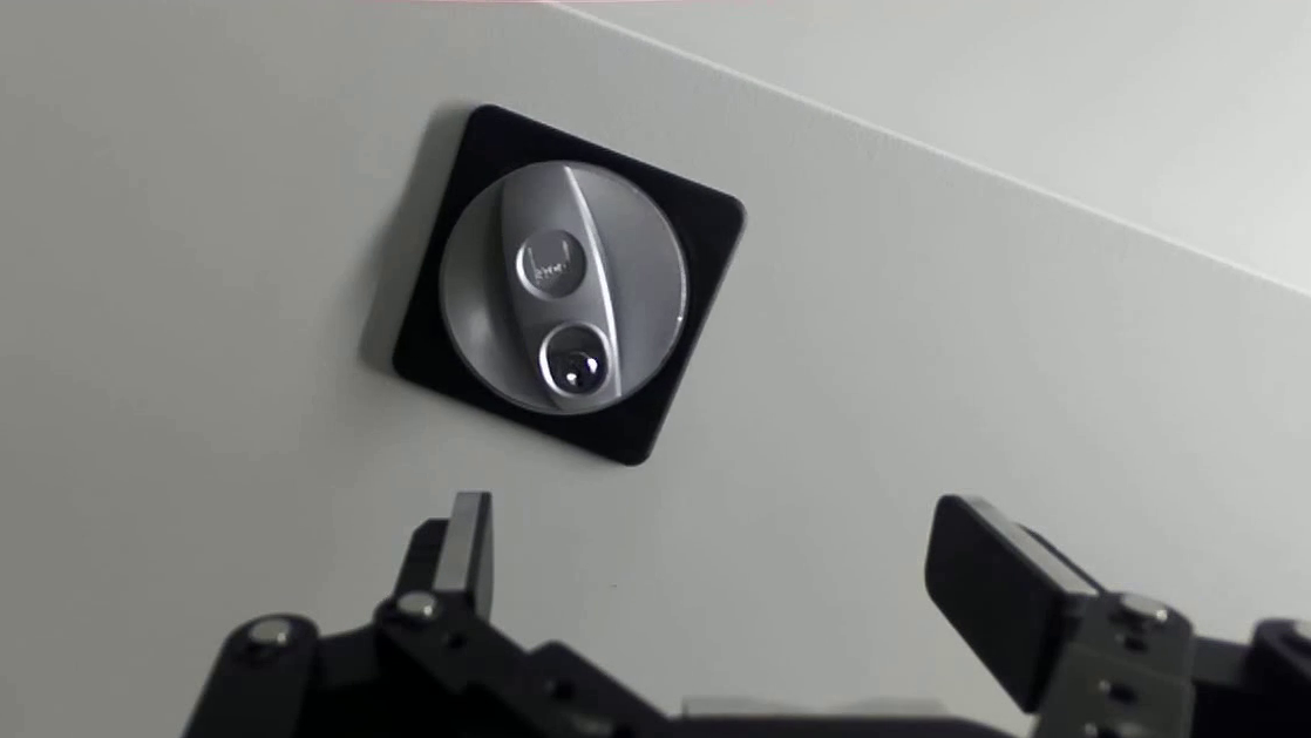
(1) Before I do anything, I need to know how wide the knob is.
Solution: 0.083 meters
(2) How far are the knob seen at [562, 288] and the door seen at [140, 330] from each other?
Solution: 0.151 meters
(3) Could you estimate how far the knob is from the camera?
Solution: 0.258 meters
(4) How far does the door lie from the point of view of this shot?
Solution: 0.283 meters
